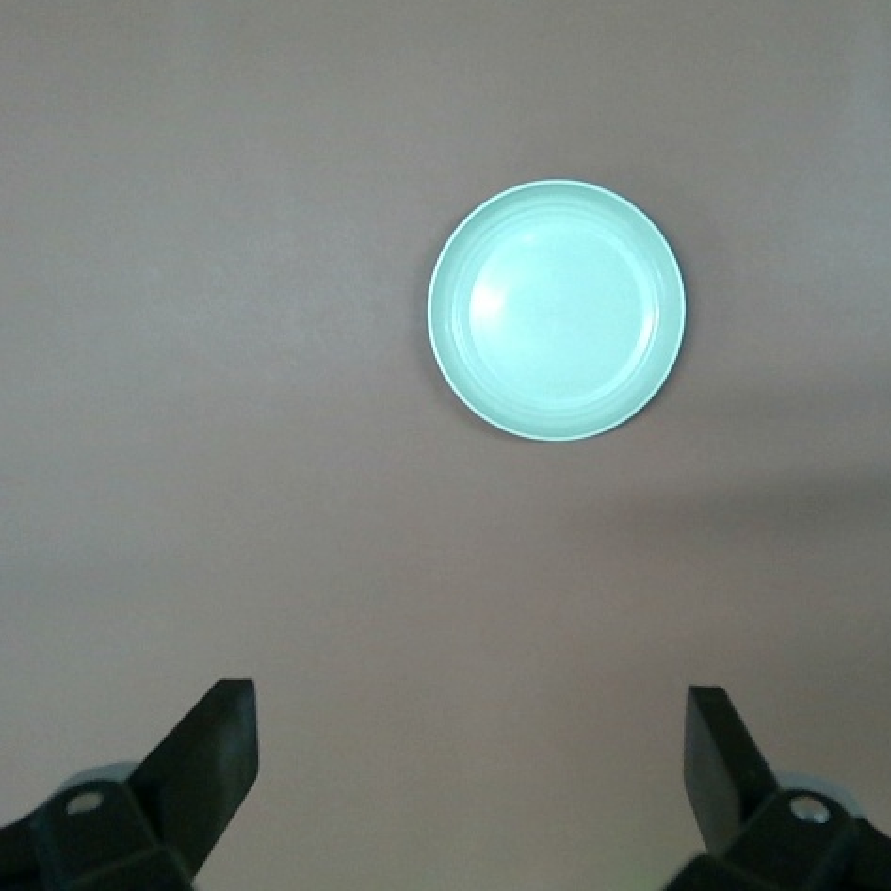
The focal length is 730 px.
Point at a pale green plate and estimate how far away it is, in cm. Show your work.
Location: (556, 292)
Opposite edges: (556, 181), (556, 439)
Span in pixels = 439 − 181 = 258 px
Actual span ≈ 19.8 cm
Distance = focal length × actual span ÷ span in pixels = 730 × 19.8 ÷ 258 = 56.0 cm
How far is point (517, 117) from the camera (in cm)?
56.8
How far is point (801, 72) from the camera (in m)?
0.56
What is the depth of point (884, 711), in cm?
63.3
